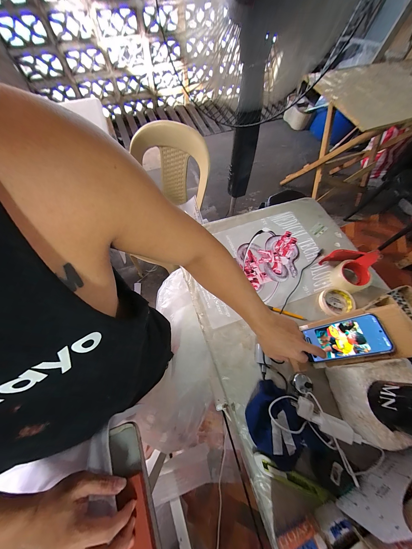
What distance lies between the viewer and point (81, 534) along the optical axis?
0.789 ft

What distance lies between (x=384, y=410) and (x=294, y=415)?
0.543 ft

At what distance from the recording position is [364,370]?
0.397m

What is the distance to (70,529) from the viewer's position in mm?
241

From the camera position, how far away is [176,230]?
24.5 centimetres

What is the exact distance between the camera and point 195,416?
25.36 inches

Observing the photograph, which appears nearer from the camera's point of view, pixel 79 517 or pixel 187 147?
pixel 79 517

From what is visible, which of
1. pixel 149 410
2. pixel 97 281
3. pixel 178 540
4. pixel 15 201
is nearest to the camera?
pixel 15 201

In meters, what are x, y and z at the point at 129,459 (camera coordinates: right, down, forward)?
(-0.133, 0.321, 0.325)

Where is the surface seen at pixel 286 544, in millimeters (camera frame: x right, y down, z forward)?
(147, 494, 343)

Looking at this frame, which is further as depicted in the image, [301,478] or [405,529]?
[301,478]

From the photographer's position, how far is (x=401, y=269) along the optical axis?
154.1cm

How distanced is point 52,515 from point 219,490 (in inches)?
41.12

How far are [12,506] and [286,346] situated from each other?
0.474 m

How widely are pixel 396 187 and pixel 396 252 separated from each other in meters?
0.624

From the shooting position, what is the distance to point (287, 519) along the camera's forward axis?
37.9 cm

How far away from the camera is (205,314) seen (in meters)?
0.552

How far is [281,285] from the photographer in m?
0.600

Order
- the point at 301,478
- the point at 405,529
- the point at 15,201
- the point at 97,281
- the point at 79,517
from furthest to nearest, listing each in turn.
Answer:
the point at 301,478 → the point at 405,529 → the point at 79,517 → the point at 97,281 → the point at 15,201

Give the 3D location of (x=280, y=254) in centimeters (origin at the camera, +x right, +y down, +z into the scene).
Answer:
(26.0, -6.9, 65.2)

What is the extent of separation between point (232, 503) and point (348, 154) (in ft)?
8.969

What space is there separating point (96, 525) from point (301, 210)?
0.921m

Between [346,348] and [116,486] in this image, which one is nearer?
[116,486]
